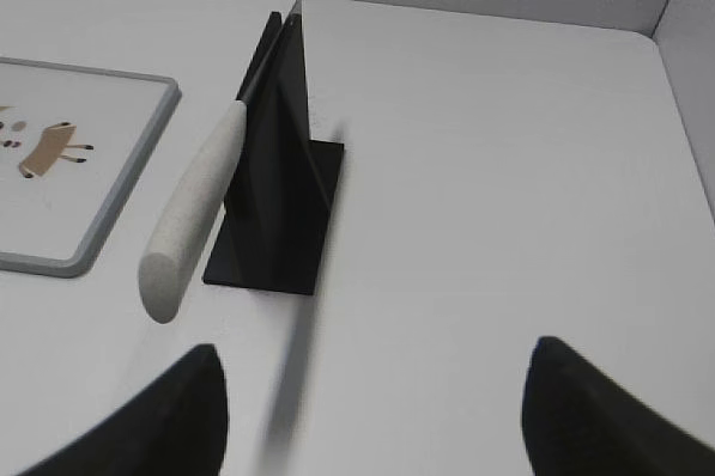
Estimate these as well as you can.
> Need the left-right offset of the handle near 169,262 wrt the fingertips.
Left 8.6 cm
> How much farther forward along the tool axis is the handle than the fingertips?
About 12.8 cm
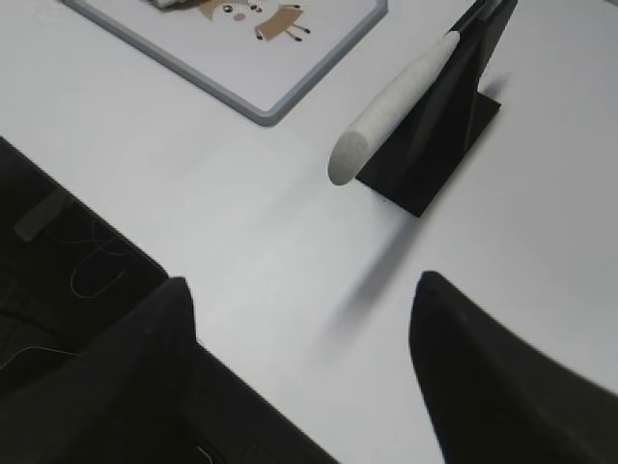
> Need the left-right offset of the board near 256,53 wrt the fingertips.
Left 4.1 cm
> How much farther forward along the tool axis is the board than the fingertips?
About 38.9 cm
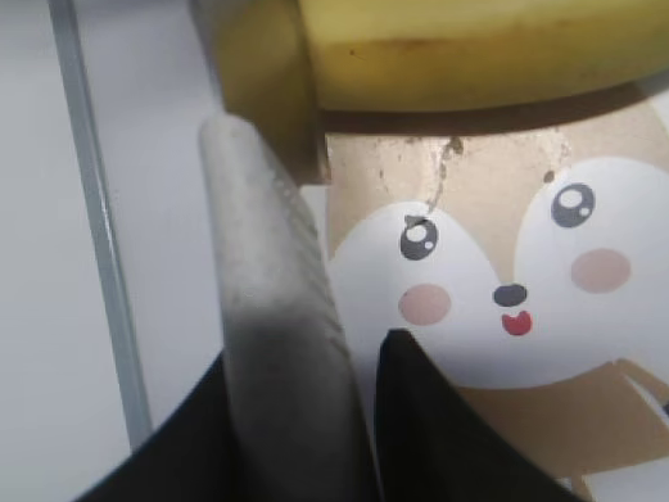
> Need the left-right offset of the banana near 403,43 wrt the fingertips.
Right 1.9 cm
> How much farther forward along the tool axis is the banana near 403,43 than the fingertips?
About 4.2 cm
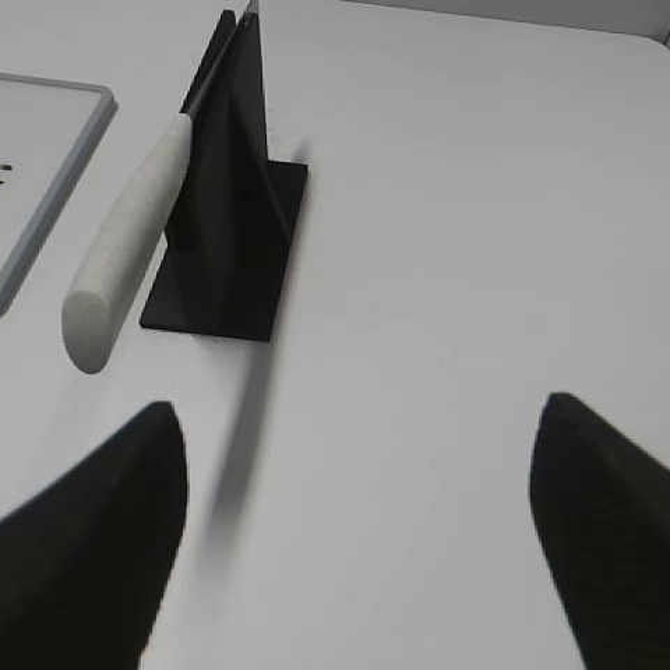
> Need the left-right offset of the handle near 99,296 wrt the fingertips.
Left 9.2 cm
> How much farther forward along the tool axis is the handle than the fingertips?
About 12.8 cm
